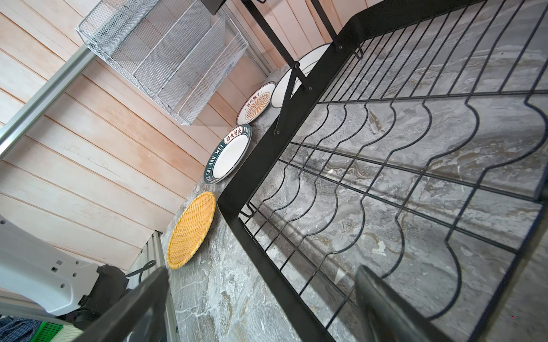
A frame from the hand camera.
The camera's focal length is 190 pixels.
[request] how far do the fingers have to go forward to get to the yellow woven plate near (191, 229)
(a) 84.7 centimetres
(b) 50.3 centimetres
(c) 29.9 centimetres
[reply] (c)
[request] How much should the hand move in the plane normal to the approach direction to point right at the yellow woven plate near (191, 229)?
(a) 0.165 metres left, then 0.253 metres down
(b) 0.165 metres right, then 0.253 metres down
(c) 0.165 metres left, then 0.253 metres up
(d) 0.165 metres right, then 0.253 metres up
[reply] (a)
